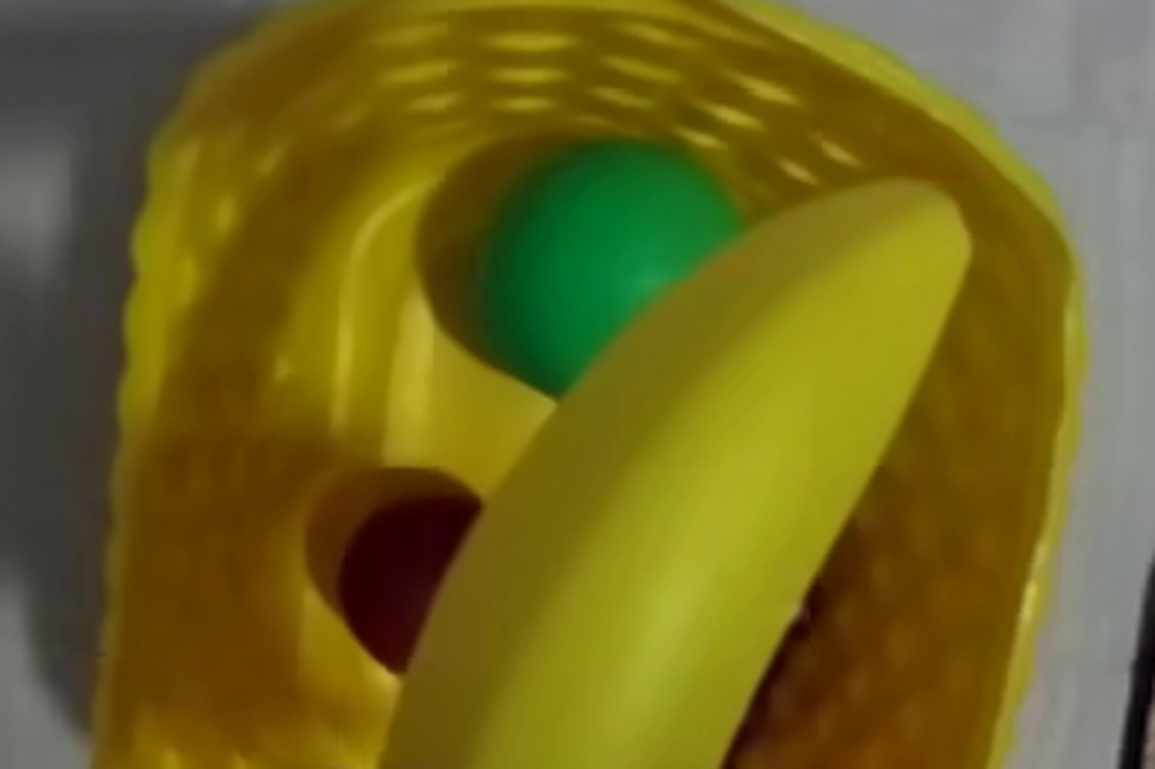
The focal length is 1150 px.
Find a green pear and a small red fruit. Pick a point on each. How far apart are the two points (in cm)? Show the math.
Green pear: pixel (596, 251), depth ≈ 25.1 cm
Small red fruit: pixel (411, 558), depth ≈ 27.5 cm
Difference in the image plane ≈ 8.2 cm
Depth difference = 27.5 - 25.1 = 2.4 cm
Straight-line distance = √(difference in the image plane² + depth difference²) = √(8.2² + 2.4²) = 8.5 cm
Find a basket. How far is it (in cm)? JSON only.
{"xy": [195, 346], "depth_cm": 23.1}
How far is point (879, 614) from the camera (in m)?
0.255
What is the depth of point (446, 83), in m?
0.242
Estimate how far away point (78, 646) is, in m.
0.320
